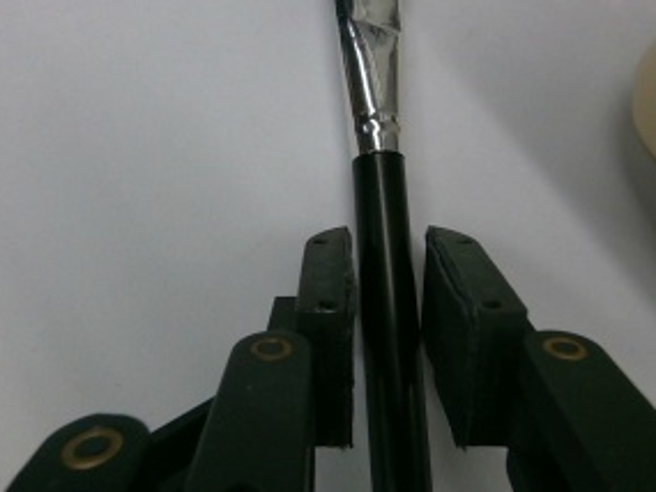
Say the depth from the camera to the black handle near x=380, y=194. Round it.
Maybe 0.09m.

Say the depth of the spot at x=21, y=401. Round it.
Maybe 0.11m.

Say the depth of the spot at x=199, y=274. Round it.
Maybe 0.11m.

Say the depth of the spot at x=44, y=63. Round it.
Maybe 0.13m.

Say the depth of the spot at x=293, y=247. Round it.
Maybe 0.12m.

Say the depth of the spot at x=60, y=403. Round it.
Maybe 0.11m.

